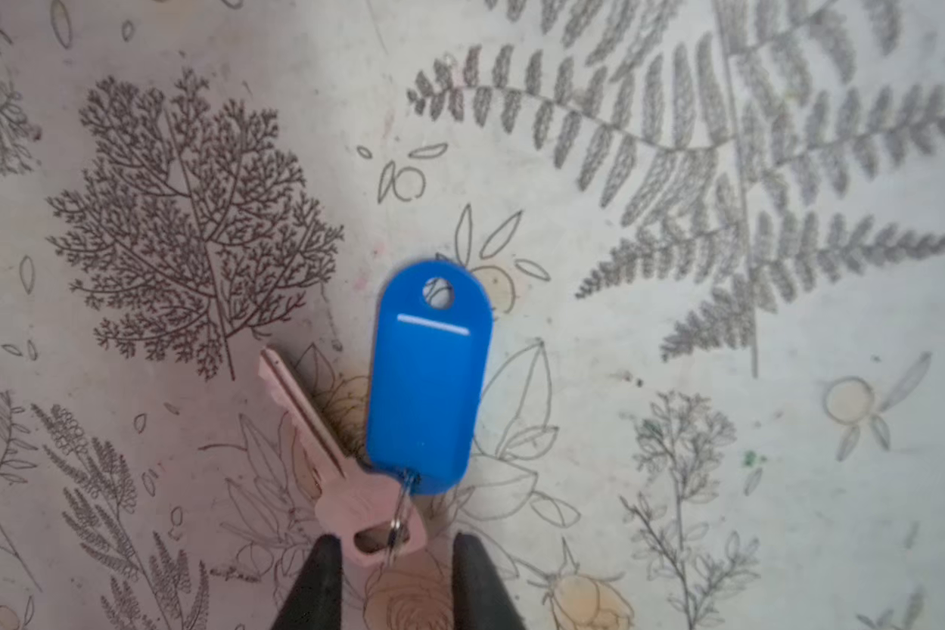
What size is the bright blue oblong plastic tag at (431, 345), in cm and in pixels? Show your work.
Physical size ≈ 4.3 cm
Edges: (413, 472), (444, 261)
Size in pixels = √((444 - 413)² + (472 - 261)²) = 213 px
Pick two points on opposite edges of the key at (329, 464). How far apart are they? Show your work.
Physical size ≈ 4.9 cm
Edges: (260, 376), (398, 552)
Size in pixels = √((398 - 260)² + (552 - 376)²) = 224 px
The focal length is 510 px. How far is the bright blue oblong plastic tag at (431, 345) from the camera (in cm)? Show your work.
Depth = focal length · physical size / size in pixels = 510 · 4.3 / 213 = 10.3 cm
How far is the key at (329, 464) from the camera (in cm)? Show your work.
Depth = focal length · physical size / size in pixels = 510 · 4.9 / 224 = 11.2 cm
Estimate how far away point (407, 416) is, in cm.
10.3
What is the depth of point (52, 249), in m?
0.111
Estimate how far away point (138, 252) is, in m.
0.108
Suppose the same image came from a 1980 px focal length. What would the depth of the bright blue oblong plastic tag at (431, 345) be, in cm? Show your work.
Depth = focal length · physical size / size in pixels = 1980 · 4.3 / 213 = 40.0 cm
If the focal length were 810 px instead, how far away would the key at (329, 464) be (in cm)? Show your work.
Depth = focal length · physical size / size in pixels = 810 · 4.9 / 224 = 17.7 cm
